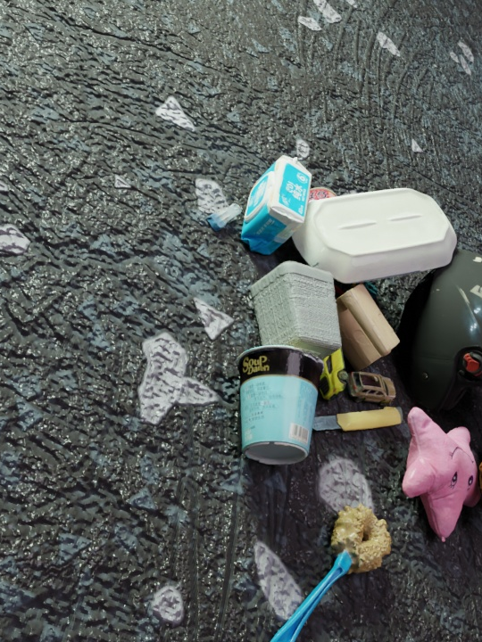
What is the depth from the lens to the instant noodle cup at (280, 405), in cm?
99.2
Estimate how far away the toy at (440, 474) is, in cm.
116.7
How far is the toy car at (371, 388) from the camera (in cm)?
118.7
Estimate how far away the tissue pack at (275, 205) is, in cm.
118.7
